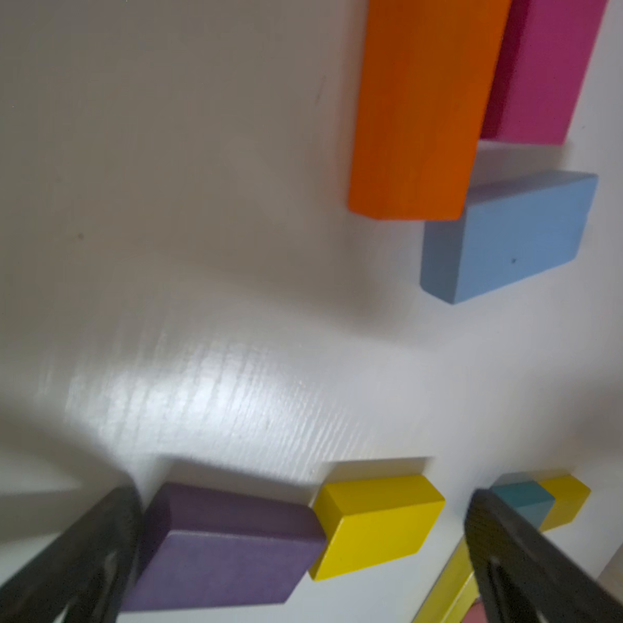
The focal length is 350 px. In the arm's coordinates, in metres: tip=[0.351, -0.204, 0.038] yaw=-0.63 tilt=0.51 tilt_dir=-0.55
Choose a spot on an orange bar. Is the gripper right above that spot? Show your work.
Orange bar: at (433, 42)
Going straight down, the gripper lands at: (271, 453)
Error right in the picture ≈ 0.033 m
Error up in the picture ≈ 0.102 m
Picture right, in the arm's axes = (cos(yaw), sin(yaw)) = (cos(-0.63), sin(-0.63)) = (0.808, -0.589)
Picture up, in the arm's axes = (-sin(yaw), cos(yaw)) = (0.589, 0.808)
Move = error right · picture right + error up · picture up = 0.033 · (0.808, -0.589) + 0.102 · (0.589, 0.808) = (0.087, 0.063) m
Goal = tip + move = (0.351, -0.204) + (0.087, 0.063) = (0.438, -0.141) m
Length of the move = √(0.087² + 0.063²) = 0.107 m
Lined up (within 0.02 m)? 0.107 ≥ 0.02, so no
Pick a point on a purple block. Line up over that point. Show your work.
Purple block: at (229, 548)
Going straight down, the gripper lands at: (271, 453)
Error right in the picture ≈ -0.020 m
Error up in the picture ≈ -0.016 m
Picture right, in the arm's axes = (cos(yaw), sin(yaw)) = (cos(-0.63), sin(-0.63)) = (0.808, -0.589)
Picture up, in the arm's axes = (-sin(yaw), cos(yaw)) = (0.589, 0.808)
Move = error right · picture right + error up · picture up = -0.020 · (0.808, -0.589) + (-0.016) · (0.589, 0.808) = (-0.026, -0.001) m
Goal = tip + move = (0.351, -0.204) + (-0.026, -0.001) = (0.325, -0.205) m
Length of the move = √((-0.026)² + (-0.001)²) = 0.026 m
Already lined up (within 0.02 m)? 0.026 ≥ 0.02, so no
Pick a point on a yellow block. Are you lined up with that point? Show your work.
Yellow block: at (378, 515)
Going straight down, the gripper lands at: (271, 453)
Error right in the picture ≈ 0.034 m
Error up in the picture ≈ -0.032 m
Picture right, in the arm's axes = (cos(yaw), sin(yaw)) = (cos(-0.63), sin(-0.63)) = (0.808, -0.589)
Picture up, in the arm's axes = (-sin(yaw), cos(yaw)) = (0.589, 0.808)
Move = error right · picture right + error up · picture up = 0.034 · (0.808, -0.589) + (-0.032) · (0.589, 0.808) = (0.009, -0.046) m
Goal = tip + move = (0.351, -0.204) + (0.009, -0.046) = (0.360, -0.250) m
Length of the move = √(0.009² + (-0.046)²) = 0.047 m
Lined up (within 0.02 m)? 0.047 ≥ 0.02, so no
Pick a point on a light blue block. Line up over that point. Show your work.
Light blue block: at (516, 232)
Going straight down, the gripper lands at: (271, 453)
Error right in the picture ≈ 0.076 m
Error up in the picture ≈ 0.062 m
Picture right, in the arm's axes = (cos(yaw), sin(yaw)) = (cos(-0.63), sin(-0.63)) = (0.808, -0.589)
Picture up, in the arm's axes = (-sin(yaw), cos(yaw)) = (0.589, 0.808)
Move = error right · picture right + error up · picture up = 0.076 · (0.808, -0.589) + 0.062 · (0.589, 0.808) = (0.098, 0.005) m
Goal = tip + move = (0.351, -0.204) + (0.098, 0.005) = (0.449, -0.199) m
Length of the move = √(0.098² + 0.005²) = 0.098 m
Already lined up (within 0.02 m)? 0.098 ≥ 0.02, so no
